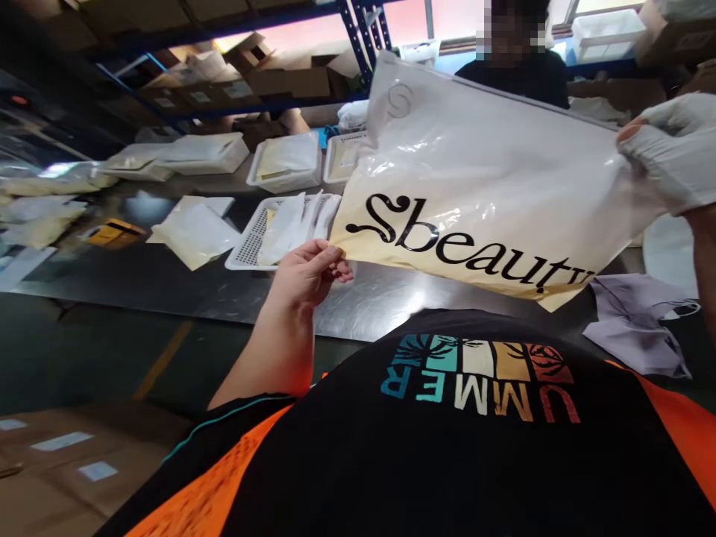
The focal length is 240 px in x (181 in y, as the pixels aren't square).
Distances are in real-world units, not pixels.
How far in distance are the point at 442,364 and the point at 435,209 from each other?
0.685ft

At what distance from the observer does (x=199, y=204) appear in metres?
1.31

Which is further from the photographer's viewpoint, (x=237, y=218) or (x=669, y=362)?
(x=237, y=218)

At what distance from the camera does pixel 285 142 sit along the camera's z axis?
1.20 meters

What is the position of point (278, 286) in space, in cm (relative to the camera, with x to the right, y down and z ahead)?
(-9.2, 2.9, 32.1)

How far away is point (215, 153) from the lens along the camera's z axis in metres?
1.36

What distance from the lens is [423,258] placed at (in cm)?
26.2

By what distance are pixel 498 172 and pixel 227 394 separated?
457 millimetres

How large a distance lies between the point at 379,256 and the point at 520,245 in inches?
6.33

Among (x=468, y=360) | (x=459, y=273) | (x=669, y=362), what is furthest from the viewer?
(x=669, y=362)

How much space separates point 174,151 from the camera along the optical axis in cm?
142.4

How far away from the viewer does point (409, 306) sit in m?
0.72

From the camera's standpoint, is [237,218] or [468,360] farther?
[237,218]

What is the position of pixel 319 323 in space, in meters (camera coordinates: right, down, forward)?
(-0.114, 0.229, 0.794)

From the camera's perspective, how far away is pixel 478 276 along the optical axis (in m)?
0.25

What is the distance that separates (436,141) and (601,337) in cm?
63.9

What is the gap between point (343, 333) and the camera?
29.25 inches

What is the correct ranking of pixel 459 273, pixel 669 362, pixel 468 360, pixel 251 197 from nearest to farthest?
pixel 468 360
pixel 459 273
pixel 669 362
pixel 251 197

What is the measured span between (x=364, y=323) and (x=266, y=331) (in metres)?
0.44

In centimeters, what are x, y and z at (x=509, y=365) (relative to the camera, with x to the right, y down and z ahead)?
(13.9, 12.1, 19.2)

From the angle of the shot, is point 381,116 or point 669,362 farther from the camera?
point 669,362

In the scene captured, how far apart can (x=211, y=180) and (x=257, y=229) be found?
0.84 meters

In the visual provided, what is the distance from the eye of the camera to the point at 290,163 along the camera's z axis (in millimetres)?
1105
